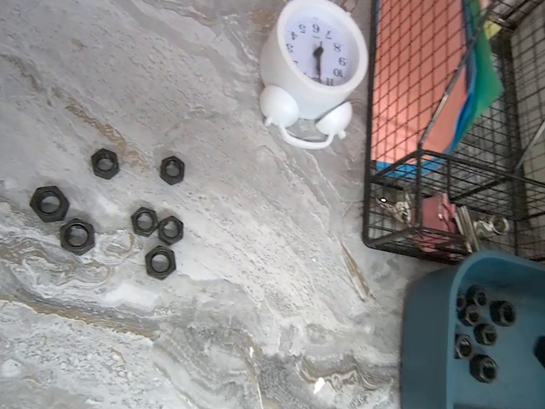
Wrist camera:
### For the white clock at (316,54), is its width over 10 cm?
no

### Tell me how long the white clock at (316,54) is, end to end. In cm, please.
about 11.9 cm

